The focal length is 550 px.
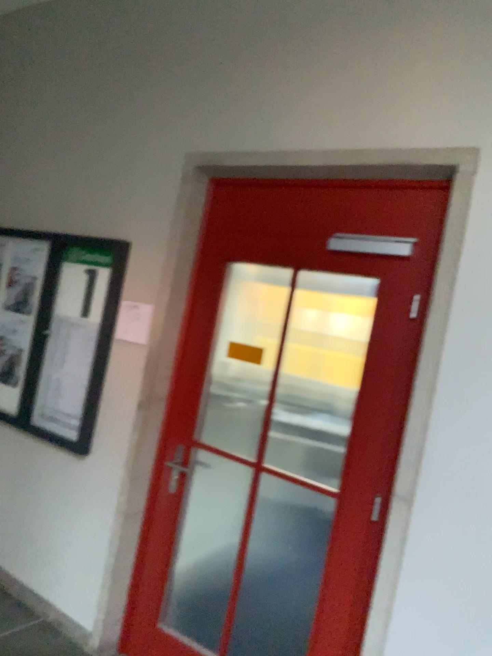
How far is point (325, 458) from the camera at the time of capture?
2.20 metres

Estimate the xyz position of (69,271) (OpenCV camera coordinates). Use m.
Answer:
(-0.99, -0.28, 3.11)

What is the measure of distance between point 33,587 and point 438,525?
2226 mm

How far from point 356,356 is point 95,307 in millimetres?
1493

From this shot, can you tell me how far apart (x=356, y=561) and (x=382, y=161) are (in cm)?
155

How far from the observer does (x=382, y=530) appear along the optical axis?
205 centimetres

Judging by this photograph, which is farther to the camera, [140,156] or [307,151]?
[140,156]

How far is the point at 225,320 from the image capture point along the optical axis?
109 inches

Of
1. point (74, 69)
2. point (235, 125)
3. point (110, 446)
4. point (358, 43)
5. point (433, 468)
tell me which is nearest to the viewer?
point (433, 468)

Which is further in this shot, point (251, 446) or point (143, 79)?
point (143, 79)

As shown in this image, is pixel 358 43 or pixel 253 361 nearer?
pixel 358 43

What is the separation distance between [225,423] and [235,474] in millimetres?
265

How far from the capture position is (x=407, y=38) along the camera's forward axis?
216 cm

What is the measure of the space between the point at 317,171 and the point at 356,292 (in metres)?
0.55

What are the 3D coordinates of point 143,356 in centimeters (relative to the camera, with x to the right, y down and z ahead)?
(-50, 17, 272)

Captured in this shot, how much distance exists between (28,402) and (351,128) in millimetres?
2296

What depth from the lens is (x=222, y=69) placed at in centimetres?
267

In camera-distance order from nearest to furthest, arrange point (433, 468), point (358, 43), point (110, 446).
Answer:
1. point (433, 468)
2. point (358, 43)
3. point (110, 446)

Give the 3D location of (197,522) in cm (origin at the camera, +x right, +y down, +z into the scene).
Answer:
(-22, 94, 257)

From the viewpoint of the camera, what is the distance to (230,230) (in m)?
2.63

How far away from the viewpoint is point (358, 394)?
2150 millimetres

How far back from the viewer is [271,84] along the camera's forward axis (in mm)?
2496

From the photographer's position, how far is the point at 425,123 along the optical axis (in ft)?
6.81
